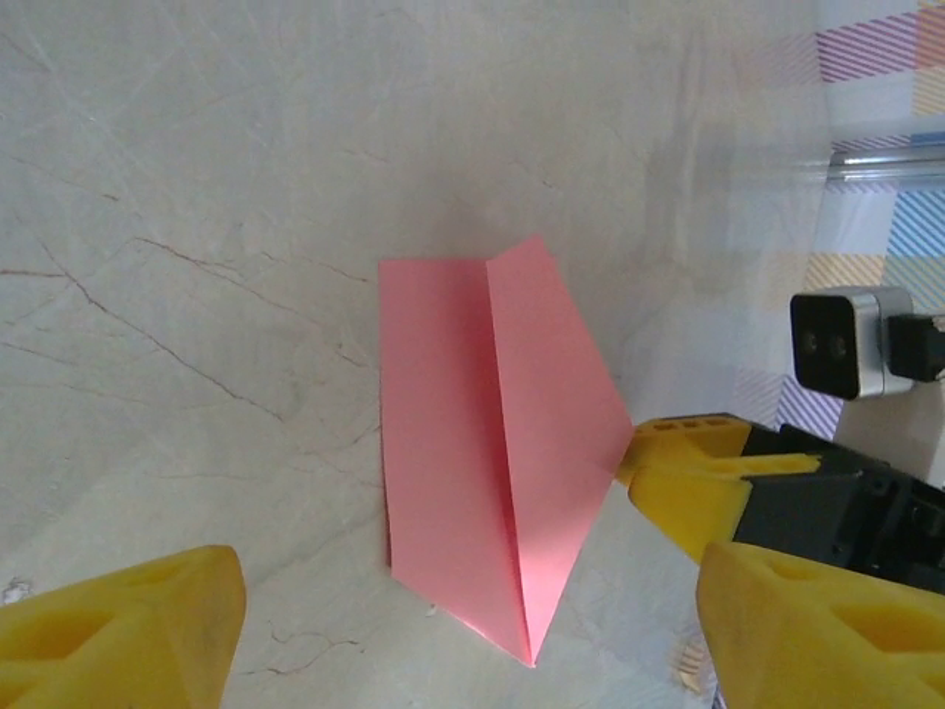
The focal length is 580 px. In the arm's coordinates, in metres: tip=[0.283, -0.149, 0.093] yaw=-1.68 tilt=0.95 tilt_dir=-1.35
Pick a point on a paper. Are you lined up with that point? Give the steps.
Paper: at (507, 429)
Going straight down, the gripper lands at: (212, 470)
Offset right in the image: about 0.101 m
Offset up in the image: about -0.012 m, after correcting for the viewing angle (in raw pixels, the point is above the landing spot)
Image right, in the arm's axes = (cos(yaw), sin(yaw)) = (cos(-1.68), sin(-1.68)) = (-0.109, -0.994)
Image up, in the arm's axes = (-sin(yaw), cos(yaw)) = (0.994, -0.109)
Move = offset right * image right + offset up * image up = 0.101 * (-0.109, -0.994) + (-0.012) * (0.994, -0.109) = (-0.023, -0.099) m
Goal = tip + move = (0.283, -0.149) + (-0.023, -0.099) = (0.260, -0.248) m
Distance to move = sqrt((-0.023)^2 + (-0.099)^2) = 0.102 m
Lined up (within 0.02 m)? 0.102 >= 0.02, so no
